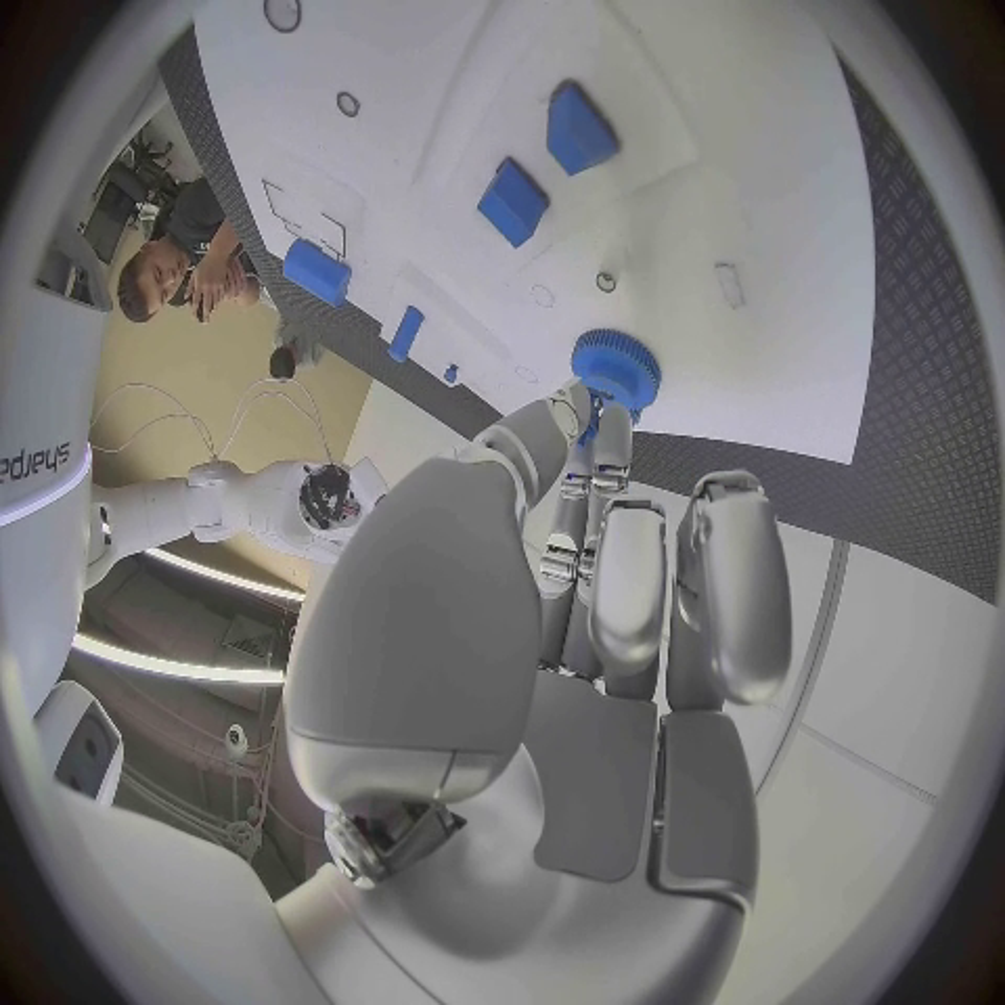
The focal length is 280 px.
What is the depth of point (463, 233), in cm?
12.8
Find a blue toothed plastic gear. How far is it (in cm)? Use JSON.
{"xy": [612, 365], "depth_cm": 16.7}
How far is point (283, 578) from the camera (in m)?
2.417
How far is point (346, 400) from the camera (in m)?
2.050
